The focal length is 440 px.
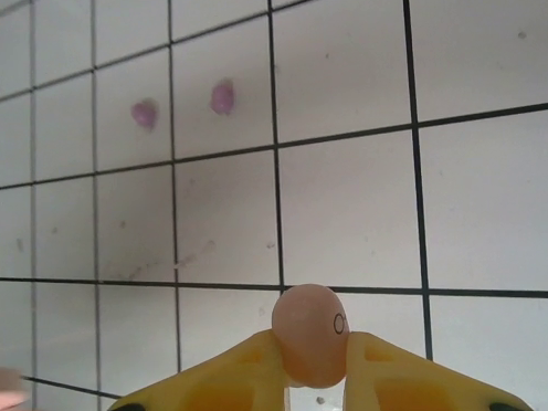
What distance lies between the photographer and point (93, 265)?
0.42 meters

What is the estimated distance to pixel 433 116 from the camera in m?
0.25

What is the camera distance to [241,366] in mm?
77

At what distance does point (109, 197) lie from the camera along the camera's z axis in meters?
0.41

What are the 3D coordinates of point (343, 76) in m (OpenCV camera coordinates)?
(0.046, -0.085, 0.285)

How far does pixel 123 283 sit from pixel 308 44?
0.843 feet

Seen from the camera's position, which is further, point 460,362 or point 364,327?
point 364,327

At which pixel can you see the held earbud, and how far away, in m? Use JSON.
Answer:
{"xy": [309, 334], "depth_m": 0.083}

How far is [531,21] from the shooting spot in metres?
0.23

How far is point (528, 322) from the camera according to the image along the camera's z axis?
224 millimetres

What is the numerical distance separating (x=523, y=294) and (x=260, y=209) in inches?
6.97

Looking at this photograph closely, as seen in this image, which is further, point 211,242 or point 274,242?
point 211,242

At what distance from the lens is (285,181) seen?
0.31 meters

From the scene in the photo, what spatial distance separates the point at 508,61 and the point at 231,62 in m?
0.20

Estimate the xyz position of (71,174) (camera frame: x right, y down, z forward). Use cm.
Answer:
(-19.6, -3.1, 43.7)

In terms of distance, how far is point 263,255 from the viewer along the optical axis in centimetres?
31.6

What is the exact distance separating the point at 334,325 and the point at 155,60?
34.9cm

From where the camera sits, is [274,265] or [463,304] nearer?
[463,304]
